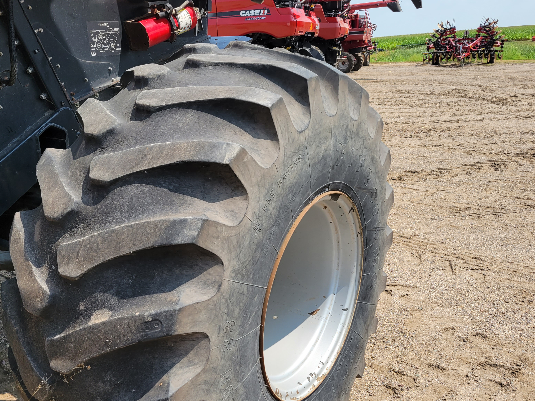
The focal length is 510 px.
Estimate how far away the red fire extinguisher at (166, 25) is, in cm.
212.1
